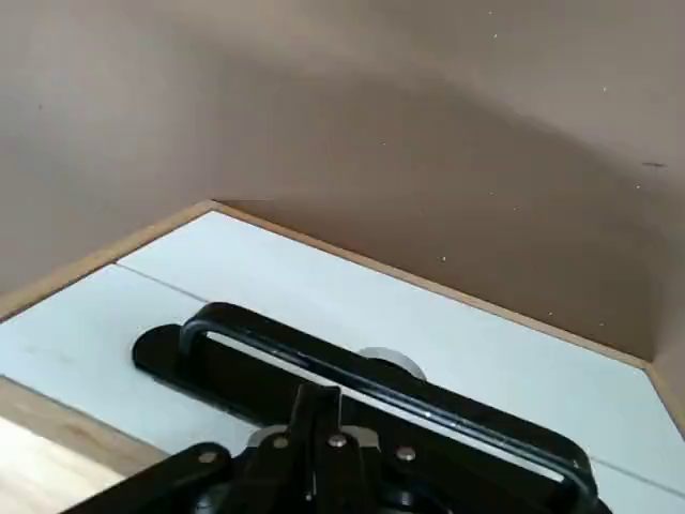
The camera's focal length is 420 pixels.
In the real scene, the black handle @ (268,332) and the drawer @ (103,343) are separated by 3.2 inches, point to point.
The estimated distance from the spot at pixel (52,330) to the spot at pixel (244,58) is 7.9 inches.
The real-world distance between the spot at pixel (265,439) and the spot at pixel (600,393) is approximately 9.1 inches.
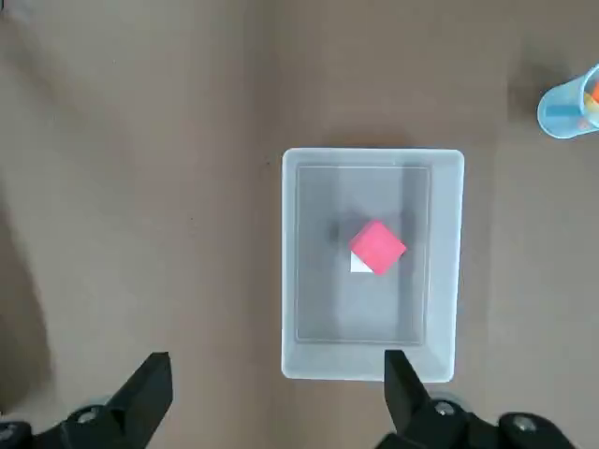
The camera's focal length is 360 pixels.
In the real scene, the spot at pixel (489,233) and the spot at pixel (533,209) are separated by 3.0 inches, point to point.
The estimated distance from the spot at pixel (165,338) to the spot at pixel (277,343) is 7.6 inches.
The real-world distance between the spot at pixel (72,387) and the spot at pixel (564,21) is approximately 39.3 inches.
